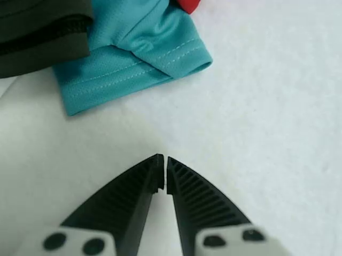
straight-line distance the teal shirt near (134, 58) to point (103, 64): 0.020 meters
nearest pick (point (254, 14), point (103, 64)): point (103, 64)
depth at the teal shirt near (134, 58): 0.161 meters
point (231, 33) depth (from camera): 0.180 meters
point (322, 178)-point (91, 225) closer to camera: point (91, 225)
viewer distance to point (183, 74): 0.162 meters
